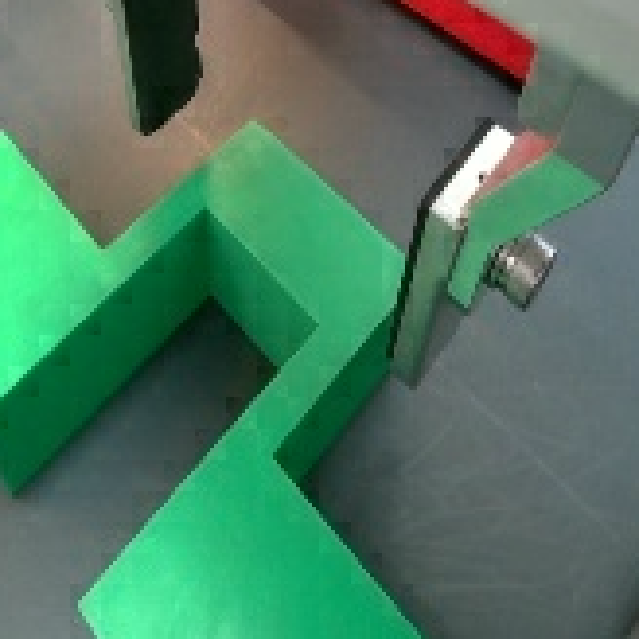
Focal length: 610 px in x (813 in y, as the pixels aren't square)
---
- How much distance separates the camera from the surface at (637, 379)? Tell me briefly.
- About 0.187 m from the camera.
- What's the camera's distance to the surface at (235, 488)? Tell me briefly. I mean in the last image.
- Close to 0.127 m.
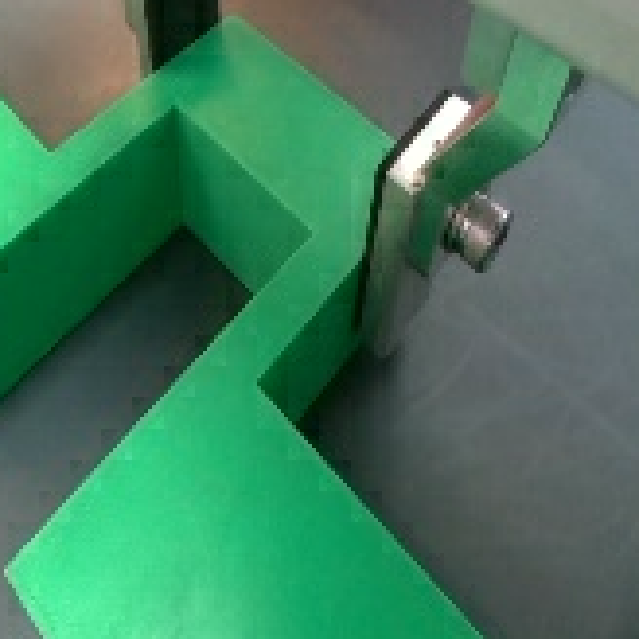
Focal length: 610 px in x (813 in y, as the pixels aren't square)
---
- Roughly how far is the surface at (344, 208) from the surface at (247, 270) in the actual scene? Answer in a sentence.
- I get 0.028 m.
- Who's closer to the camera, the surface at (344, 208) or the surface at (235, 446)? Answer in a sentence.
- I'd say the surface at (235, 446).
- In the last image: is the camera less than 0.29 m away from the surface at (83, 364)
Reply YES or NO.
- YES.
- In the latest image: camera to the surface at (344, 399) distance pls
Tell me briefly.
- Depth: 0.140 m.
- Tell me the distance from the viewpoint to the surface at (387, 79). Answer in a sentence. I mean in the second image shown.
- I'd estimate 0.191 m.
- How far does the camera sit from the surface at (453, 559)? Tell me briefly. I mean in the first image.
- Depth: 0.157 m.
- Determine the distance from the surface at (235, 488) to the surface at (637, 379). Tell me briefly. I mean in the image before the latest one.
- About 0.125 m apart.
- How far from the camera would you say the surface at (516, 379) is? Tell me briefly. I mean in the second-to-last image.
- Roughly 0.183 m from the viewpoint.
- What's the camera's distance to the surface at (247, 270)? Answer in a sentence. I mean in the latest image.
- The surface at (247, 270) sits about 0.153 m away.
